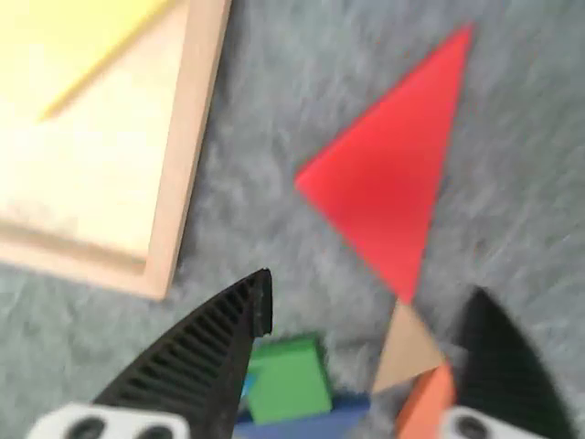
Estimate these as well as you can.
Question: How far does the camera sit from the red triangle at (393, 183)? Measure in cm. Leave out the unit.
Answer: 14.8

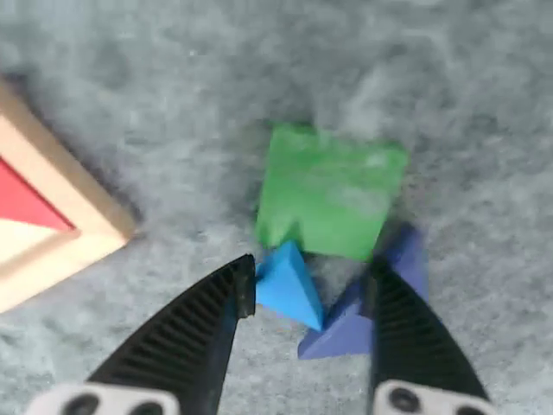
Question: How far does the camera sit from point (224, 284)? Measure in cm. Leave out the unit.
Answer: 11.1

